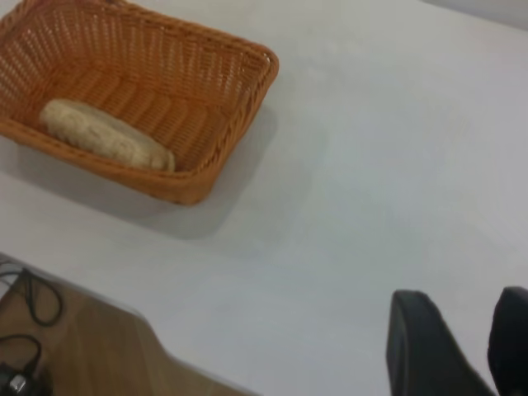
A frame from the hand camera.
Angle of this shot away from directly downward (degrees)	33
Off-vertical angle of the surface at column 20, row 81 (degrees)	11
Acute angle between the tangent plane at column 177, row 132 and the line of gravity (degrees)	88
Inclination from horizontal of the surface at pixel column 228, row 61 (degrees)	72
